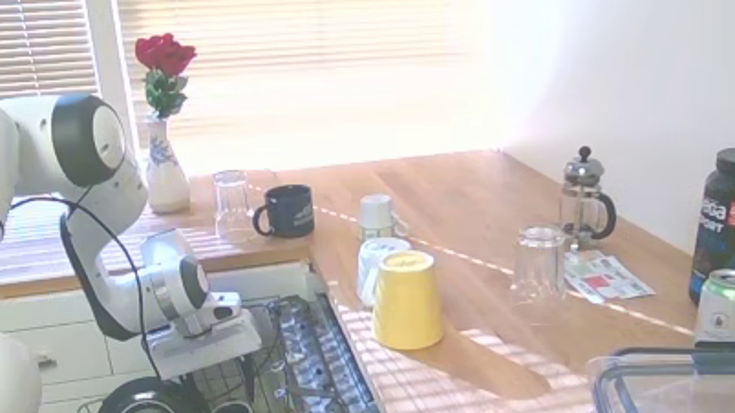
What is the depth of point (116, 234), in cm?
97.2
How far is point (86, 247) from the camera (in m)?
0.98
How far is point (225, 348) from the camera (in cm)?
126.1
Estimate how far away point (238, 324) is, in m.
1.25
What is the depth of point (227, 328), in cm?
125.2
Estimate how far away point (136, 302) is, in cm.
109.6
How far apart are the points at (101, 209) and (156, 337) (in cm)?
38.9
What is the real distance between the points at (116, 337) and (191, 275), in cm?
15.1
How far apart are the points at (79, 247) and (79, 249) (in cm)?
0.4
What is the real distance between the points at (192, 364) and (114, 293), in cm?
23.7
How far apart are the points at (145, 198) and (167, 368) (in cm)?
41.6
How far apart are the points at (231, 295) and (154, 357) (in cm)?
17.5
